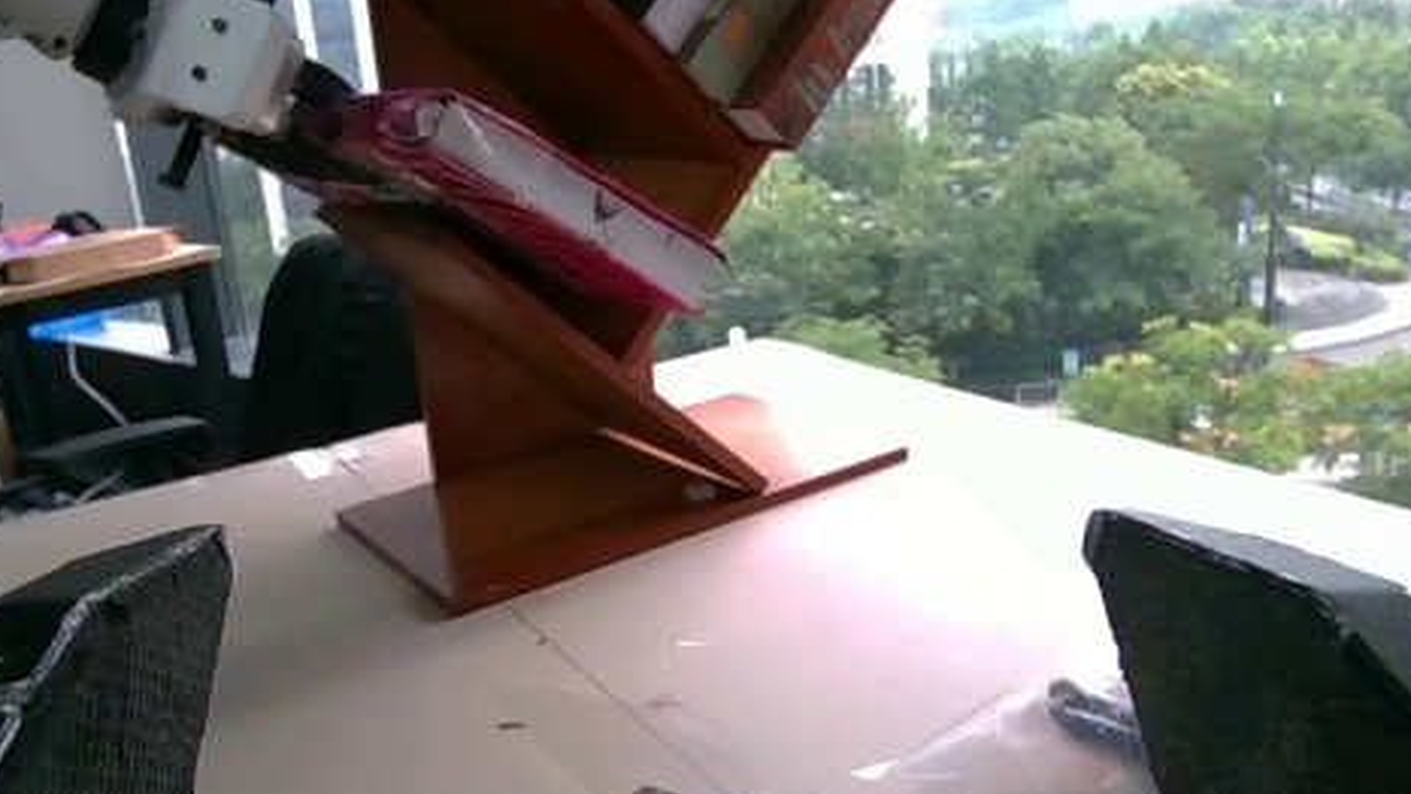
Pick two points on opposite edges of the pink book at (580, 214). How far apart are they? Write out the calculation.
Real size ≈ 17.3 cm
Endpoints: (320, 120), (721, 265)
Size in pixels = √((721 - 320)² + (265 - 120)²) = 426 px
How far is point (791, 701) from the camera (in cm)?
40.9
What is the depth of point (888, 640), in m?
0.436
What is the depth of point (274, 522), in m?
0.652
